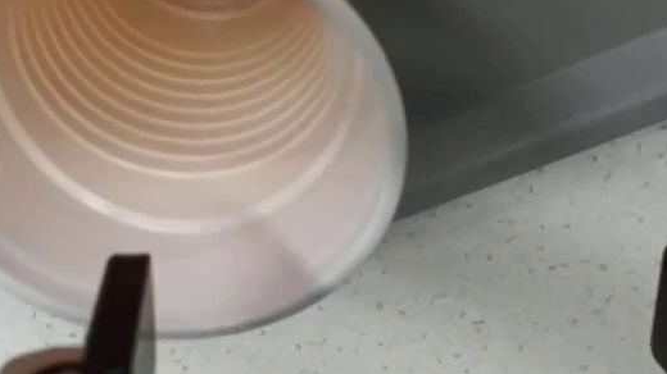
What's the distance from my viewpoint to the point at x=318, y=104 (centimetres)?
21.5
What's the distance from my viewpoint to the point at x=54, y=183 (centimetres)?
20.0
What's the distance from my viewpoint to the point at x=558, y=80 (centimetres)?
29.4
